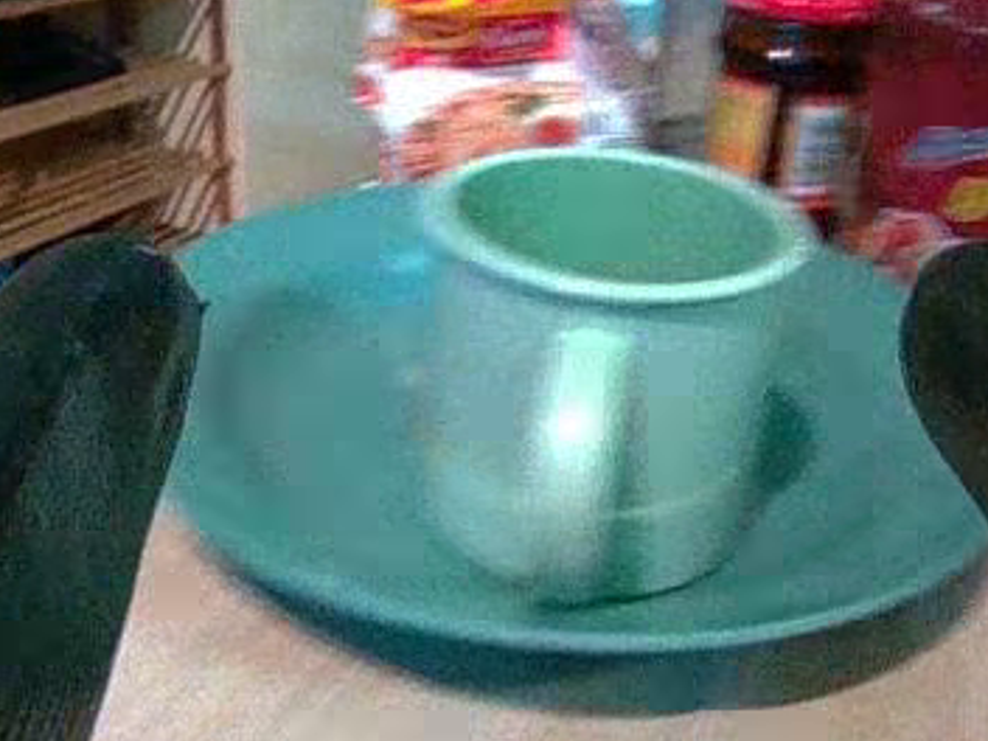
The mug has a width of 69 millimetres.
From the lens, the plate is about 274 millimetres away.
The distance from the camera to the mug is 209 millimetres.
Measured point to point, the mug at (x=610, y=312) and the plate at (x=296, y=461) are 103 millimetres apart.
